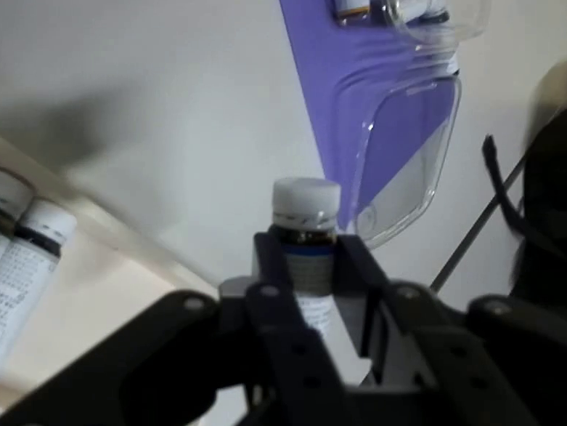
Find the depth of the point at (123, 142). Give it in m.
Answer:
~0.267 meters.
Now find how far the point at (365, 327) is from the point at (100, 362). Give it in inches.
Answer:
~2.8 inches.
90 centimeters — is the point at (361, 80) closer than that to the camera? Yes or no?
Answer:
Yes.
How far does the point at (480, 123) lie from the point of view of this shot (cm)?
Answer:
~68.4 centimeters.
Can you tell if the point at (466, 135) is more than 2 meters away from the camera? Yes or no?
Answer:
No.
